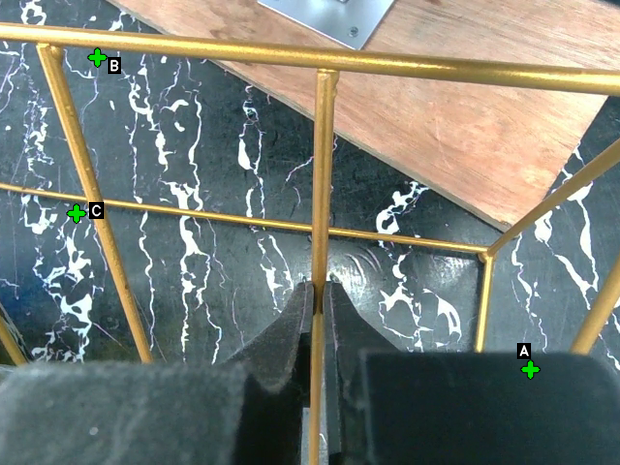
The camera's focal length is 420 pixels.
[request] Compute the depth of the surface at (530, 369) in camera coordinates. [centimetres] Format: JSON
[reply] {"result_cm": 3.3}
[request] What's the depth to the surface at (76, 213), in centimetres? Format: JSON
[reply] {"result_cm": 35.2}
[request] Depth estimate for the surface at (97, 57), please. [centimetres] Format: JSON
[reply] {"result_cm": 38.3}
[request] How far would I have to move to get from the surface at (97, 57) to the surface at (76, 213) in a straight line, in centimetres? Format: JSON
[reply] {"result_cm": 14.5}
